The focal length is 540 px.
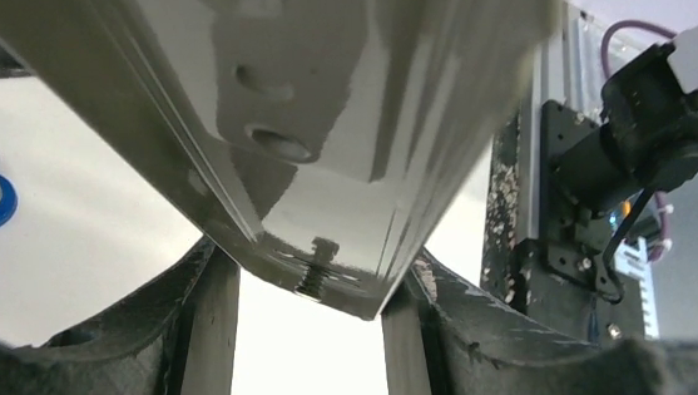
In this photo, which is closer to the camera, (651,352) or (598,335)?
(651,352)

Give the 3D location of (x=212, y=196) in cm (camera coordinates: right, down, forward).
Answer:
(-2.3, 0.0, 9.0)

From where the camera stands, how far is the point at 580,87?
24.00 inches

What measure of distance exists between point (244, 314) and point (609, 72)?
54.7cm

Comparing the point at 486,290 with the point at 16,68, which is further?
the point at 486,290

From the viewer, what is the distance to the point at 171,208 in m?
0.345

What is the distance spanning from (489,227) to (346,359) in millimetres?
189

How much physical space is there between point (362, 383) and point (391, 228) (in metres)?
0.281

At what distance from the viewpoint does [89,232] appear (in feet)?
1.036

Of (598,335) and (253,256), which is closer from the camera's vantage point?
(253,256)

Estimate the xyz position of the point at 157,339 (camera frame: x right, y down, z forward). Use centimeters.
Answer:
(-2.5, 1.8, 7.0)

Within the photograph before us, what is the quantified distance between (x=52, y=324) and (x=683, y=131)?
423 mm

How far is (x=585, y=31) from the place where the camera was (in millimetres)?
677

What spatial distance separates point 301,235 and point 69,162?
0.288m

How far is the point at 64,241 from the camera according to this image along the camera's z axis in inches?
12.10

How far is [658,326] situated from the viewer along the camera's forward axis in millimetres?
473

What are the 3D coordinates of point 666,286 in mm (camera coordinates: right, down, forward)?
(282, 78, 503)

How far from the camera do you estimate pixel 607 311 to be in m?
0.450

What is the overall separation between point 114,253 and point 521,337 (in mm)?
293

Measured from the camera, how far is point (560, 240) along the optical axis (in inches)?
18.35

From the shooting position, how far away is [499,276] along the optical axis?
0.454m

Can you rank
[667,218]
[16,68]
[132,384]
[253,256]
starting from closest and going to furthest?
[132,384]
[253,256]
[16,68]
[667,218]

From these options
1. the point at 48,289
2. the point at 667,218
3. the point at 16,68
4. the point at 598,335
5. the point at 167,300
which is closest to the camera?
the point at 167,300
